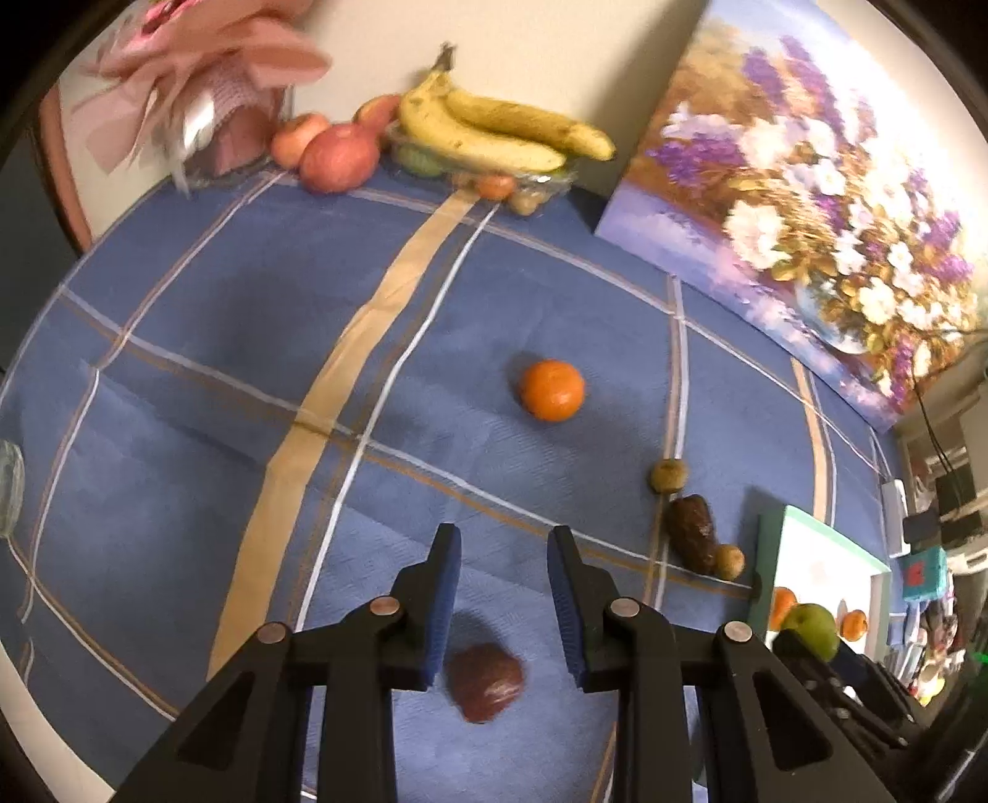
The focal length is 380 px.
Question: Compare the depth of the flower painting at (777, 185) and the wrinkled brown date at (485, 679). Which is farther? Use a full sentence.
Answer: Of the two, the flower painting at (777, 185) and the wrinkled brown date at (485, 679), the farther is the flower painting.

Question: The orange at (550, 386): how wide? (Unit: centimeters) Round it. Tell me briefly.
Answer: Width-wise, the orange at (550, 386) comes in at 4 centimeters.

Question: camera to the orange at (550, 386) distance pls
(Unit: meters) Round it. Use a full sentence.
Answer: From the viewpoint of this photo, the orange at (550, 386) is 0.22 meters away.

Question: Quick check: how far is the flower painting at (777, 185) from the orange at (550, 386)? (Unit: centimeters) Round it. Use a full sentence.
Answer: Between the flower painting at (777, 185) and the orange at (550, 386), the distance is 32 centimeters.

